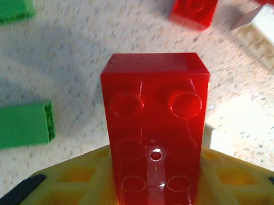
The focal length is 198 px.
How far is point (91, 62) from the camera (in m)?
0.164
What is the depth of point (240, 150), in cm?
18.6
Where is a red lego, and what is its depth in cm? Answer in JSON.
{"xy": [154, 125], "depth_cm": 6.2}
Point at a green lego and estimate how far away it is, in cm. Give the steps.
Pixel: (22, 125)
Endpoints: (20, 104), (24, 145)
Size in the image = √((24 − 20)² + (145 − 104)²) = 41 px
True size ≈ 3.1 cm
Depth = focal length × true size ÷ size in the image = 198 × 3.1 ÷ 41 = 15.0 cm
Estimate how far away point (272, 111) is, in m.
0.188
